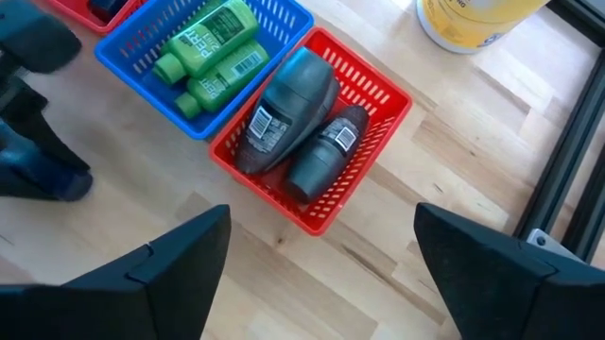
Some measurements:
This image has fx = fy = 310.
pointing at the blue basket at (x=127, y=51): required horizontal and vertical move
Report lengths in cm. left by 16.0, up by 5.8
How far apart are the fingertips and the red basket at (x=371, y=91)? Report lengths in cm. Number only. 21.6
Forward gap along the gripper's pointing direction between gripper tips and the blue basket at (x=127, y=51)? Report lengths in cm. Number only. 18.5
